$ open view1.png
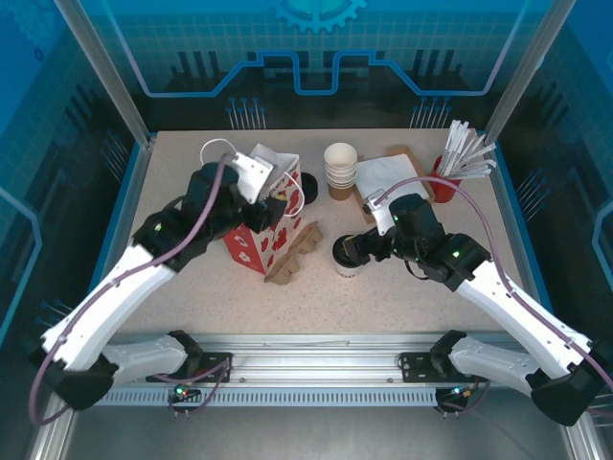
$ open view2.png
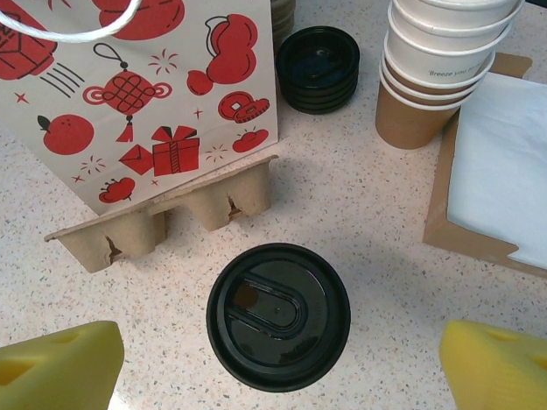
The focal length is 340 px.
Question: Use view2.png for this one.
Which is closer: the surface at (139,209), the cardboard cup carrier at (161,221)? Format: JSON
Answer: {"value": "surface at (139,209)"}

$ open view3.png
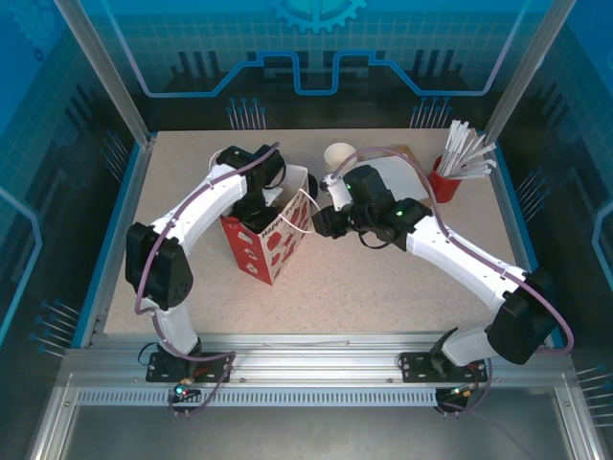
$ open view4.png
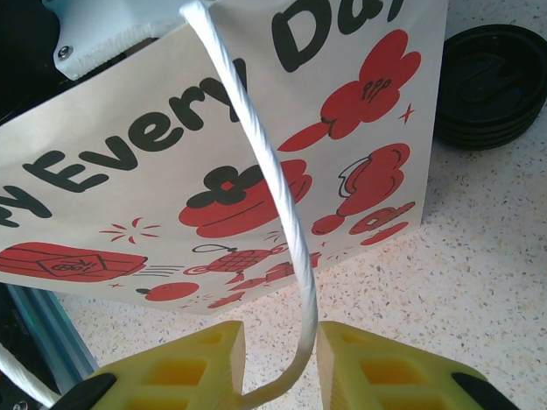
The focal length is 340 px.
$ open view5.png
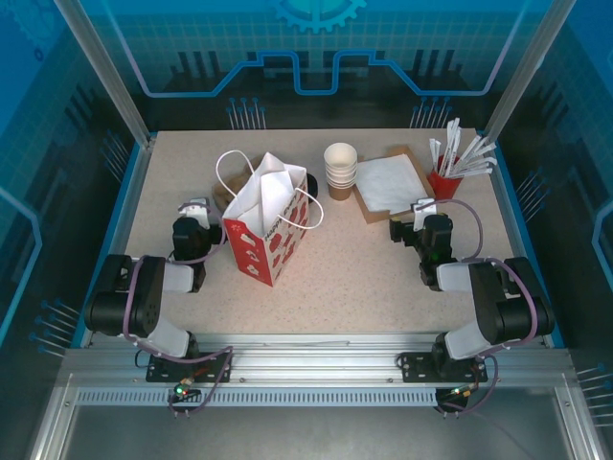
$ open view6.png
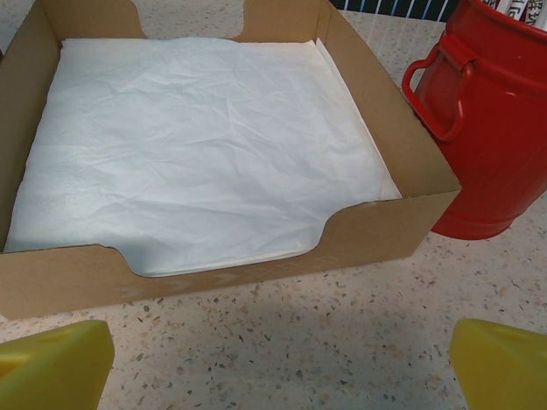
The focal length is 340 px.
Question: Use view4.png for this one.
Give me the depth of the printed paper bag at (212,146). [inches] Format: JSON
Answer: {"value_in": 4.5}

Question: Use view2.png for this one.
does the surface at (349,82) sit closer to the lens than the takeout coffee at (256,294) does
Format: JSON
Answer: {"value": false}

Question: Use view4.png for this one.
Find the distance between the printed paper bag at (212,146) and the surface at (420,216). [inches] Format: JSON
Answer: {"value_in": 8.2}

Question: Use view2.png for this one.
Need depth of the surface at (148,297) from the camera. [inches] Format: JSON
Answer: {"value_in": 13.0}

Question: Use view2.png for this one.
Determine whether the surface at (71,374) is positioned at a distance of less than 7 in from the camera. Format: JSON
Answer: {"value": true}

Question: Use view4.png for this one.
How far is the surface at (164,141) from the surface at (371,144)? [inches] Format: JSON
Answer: {"value_in": 3.4}

